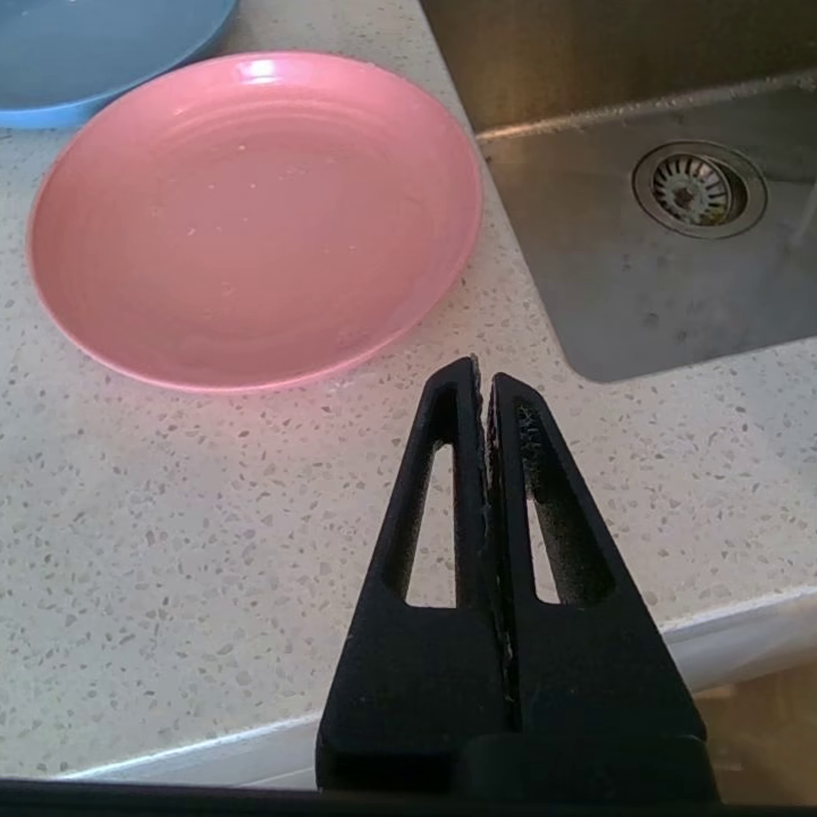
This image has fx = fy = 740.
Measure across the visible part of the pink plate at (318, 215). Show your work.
Actual size ≈ 20.6 cm
Opposite edges: (29, 242), (480, 201)
Apparent size = √((480 − 29)² + (242 − 201)²) = 453 px
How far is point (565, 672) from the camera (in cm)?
7.7
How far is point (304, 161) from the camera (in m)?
0.39
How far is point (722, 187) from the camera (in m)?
0.64
